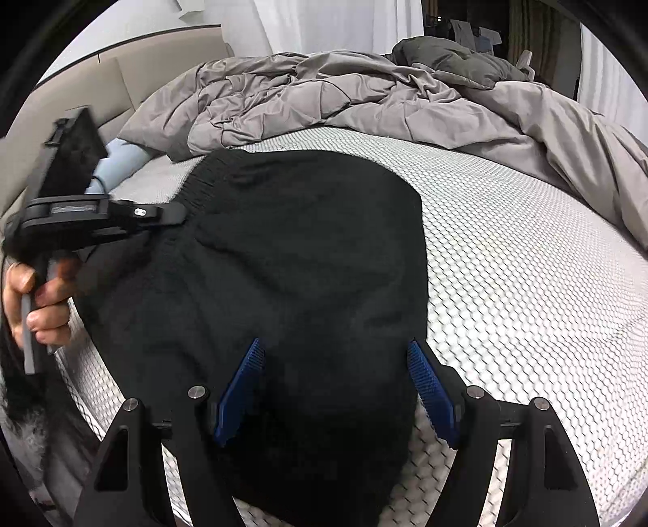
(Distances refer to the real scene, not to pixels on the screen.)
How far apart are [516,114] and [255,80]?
818mm

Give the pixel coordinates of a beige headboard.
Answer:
[122,81]

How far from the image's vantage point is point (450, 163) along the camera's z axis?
0.39 m

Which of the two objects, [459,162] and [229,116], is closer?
[459,162]

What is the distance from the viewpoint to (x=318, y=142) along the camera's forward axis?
496 millimetres

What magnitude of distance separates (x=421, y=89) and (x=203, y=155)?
0.61 meters

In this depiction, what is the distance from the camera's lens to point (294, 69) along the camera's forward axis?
0.65m

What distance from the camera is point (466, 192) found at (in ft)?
1.02

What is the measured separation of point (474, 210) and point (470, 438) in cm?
30.0

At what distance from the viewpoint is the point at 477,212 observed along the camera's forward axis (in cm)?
27.4

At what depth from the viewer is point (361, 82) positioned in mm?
531

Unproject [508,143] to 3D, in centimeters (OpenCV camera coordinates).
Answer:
(38.2, -29.1, 38.8)

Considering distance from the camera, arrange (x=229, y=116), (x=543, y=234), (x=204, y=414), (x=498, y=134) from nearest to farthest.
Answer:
(x=204, y=414) → (x=543, y=234) → (x=498, y=134) → (x=229, y=116)

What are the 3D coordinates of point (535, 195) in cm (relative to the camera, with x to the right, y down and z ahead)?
(35.1, -14.3, 31.2)

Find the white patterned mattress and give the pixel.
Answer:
(506, 251)

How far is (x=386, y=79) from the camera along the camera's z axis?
517 mm

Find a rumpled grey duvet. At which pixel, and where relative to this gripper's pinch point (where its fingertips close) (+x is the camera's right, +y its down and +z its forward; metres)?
(365, 93), offset (0.086, -0.528, 0.408)

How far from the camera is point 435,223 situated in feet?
0.85

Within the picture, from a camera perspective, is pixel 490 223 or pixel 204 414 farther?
pixel 490 223

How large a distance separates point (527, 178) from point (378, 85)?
446 mm
